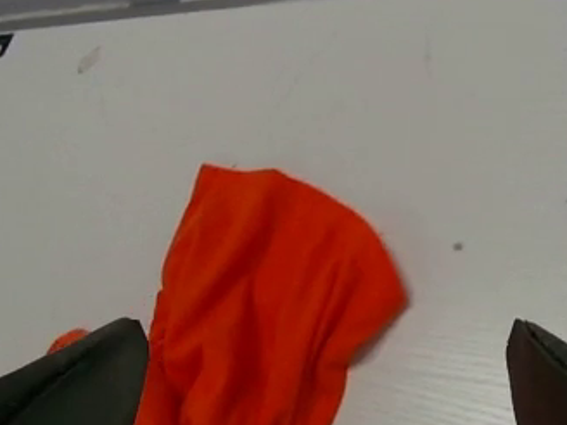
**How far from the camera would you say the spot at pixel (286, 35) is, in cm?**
59.7 centimetres

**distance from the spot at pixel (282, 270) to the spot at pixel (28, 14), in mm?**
569 millimetres

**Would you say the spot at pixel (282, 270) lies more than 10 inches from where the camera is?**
Yes

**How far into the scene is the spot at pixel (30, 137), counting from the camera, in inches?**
28.4 inches

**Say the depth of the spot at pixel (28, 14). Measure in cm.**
86.5 centimetres

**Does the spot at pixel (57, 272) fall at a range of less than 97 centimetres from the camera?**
Yes

